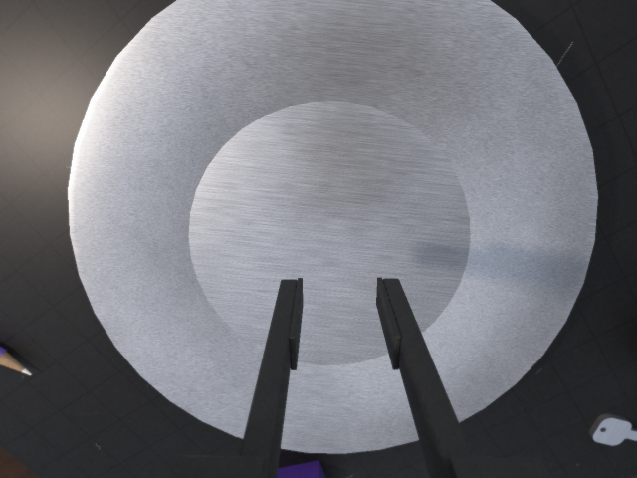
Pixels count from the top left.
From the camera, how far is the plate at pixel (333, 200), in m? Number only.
0.201
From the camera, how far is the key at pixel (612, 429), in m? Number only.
0.247
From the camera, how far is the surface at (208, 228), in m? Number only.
0.208
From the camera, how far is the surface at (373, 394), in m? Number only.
0.235
